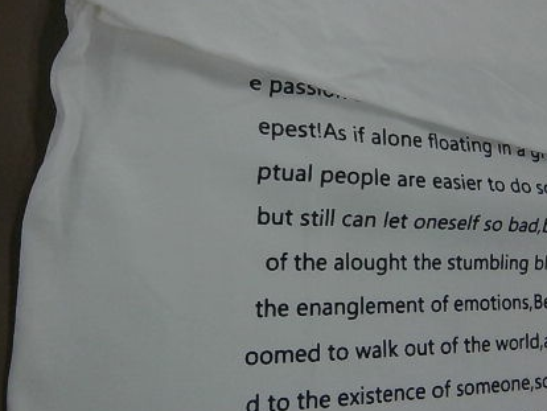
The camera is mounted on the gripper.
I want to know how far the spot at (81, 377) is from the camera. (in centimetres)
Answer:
About 26.7 cm from the camera.
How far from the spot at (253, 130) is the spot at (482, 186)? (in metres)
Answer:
Straight line: 0.137 m.
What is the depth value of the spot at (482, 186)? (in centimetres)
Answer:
34.5 cm or so.
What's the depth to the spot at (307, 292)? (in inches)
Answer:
About 12.1 in.
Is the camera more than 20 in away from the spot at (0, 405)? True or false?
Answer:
false
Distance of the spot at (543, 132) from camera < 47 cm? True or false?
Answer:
true
